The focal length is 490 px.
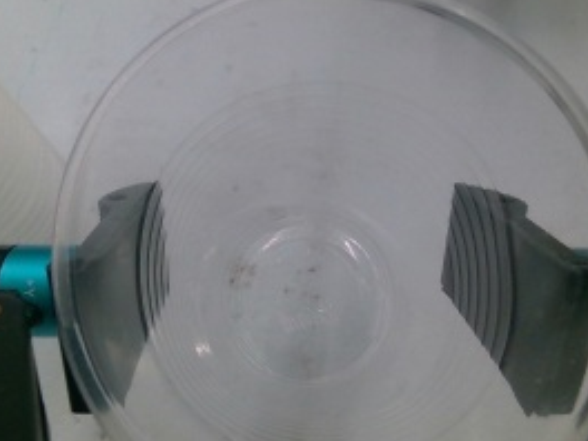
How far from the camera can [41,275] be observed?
0.267 feet

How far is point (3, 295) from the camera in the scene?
7.3 cm

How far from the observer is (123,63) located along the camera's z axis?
0.243 meters

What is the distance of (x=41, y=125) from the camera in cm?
22.7

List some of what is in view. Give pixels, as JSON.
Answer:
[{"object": "clear plastic cup", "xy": [326, 279]}]

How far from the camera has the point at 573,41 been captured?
25.0cm

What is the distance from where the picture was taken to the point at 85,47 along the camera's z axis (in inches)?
9.76

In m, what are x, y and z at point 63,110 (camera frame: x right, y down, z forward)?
(-0.115, -0.055, 0.231)

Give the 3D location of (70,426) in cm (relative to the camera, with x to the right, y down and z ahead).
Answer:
(-8.3, 7.6, 17.4)

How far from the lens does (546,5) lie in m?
0.260

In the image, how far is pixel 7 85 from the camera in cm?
23.7
